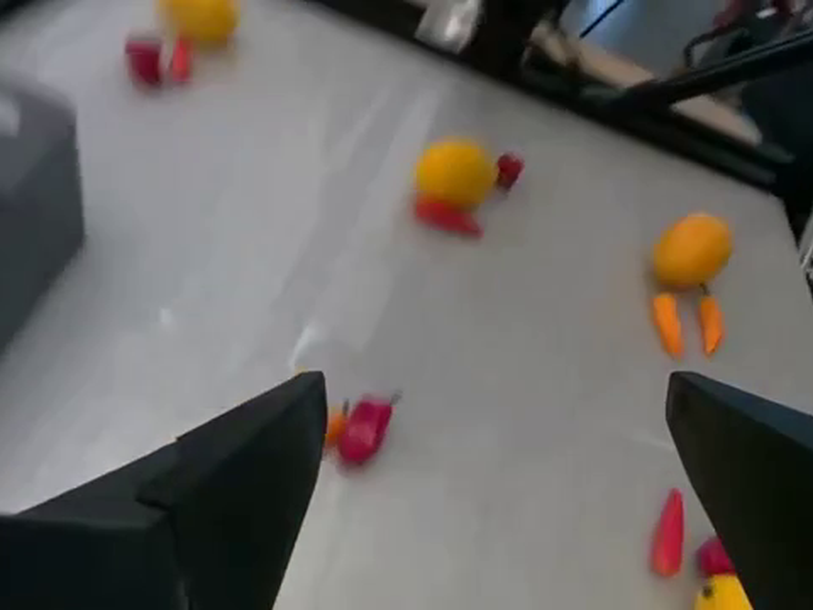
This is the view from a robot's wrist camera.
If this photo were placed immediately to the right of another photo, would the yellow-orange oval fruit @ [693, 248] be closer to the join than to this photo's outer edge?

no

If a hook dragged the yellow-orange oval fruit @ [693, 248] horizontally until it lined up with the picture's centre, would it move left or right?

left

